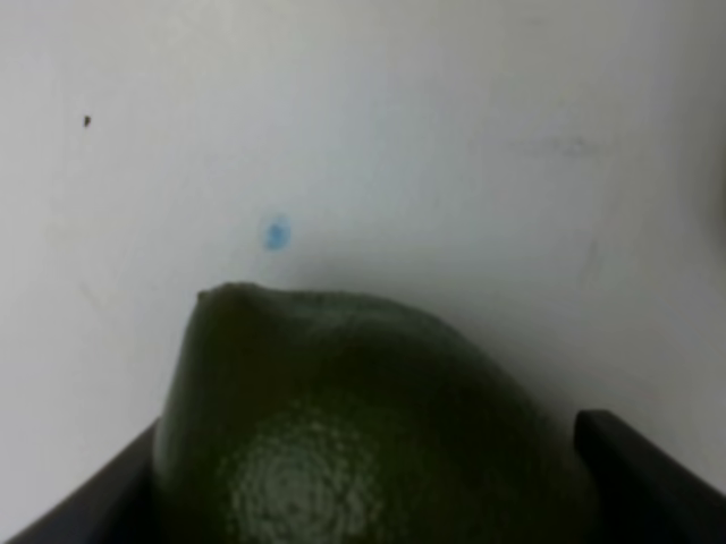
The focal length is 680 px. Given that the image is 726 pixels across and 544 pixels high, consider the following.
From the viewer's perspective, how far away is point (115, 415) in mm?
131

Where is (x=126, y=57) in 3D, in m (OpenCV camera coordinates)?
(-0.039, -0.036, 0.114)

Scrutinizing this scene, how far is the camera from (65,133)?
0.387ft

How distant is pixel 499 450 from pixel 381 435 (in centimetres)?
1.5

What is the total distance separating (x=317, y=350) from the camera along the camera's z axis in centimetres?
8.5

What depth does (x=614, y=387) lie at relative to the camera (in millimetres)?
125

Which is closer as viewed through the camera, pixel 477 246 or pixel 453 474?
pixel 453 474

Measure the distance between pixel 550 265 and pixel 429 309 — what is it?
0.074ft

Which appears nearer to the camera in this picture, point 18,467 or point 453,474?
point 453,474

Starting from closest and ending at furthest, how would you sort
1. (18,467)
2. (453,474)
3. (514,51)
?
1. (453,474)
2. (514,51)
3. (18,467)

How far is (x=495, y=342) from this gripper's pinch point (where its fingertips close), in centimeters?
2.7

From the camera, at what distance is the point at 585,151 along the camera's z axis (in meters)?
0.115

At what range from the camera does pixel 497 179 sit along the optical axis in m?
0.116

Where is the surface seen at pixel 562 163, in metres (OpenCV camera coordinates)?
(0.034, -0.019, 0.115)

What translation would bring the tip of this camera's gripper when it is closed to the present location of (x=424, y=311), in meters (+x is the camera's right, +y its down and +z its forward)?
(0.007, -0.024, 0.003)

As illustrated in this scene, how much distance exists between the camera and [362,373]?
0.269 feet

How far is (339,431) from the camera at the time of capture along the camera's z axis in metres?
0.078

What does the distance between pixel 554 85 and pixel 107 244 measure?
0.081 meters

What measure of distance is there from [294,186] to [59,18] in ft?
0.153

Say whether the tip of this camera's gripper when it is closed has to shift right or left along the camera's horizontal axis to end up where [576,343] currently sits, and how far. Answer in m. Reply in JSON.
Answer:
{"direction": "right", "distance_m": 0.034}

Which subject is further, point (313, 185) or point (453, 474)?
point (313, 185)

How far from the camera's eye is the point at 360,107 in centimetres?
11.4

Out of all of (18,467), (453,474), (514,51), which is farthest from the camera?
(18,467)

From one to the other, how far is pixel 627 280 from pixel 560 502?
5.0cm

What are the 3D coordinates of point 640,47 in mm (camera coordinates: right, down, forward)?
(44, -37, 110)

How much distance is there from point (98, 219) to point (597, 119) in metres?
0.087
